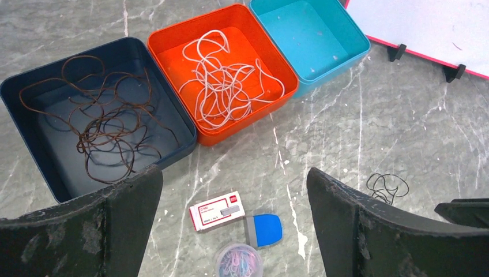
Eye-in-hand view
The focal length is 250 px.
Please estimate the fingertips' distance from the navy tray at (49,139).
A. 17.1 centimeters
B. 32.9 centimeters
B. 32.9 centimeters
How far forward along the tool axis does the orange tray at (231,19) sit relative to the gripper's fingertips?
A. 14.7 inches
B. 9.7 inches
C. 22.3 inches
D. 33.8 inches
A. 14.7 inches
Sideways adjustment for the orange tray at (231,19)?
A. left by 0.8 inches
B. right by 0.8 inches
A. left by 0.8 inches
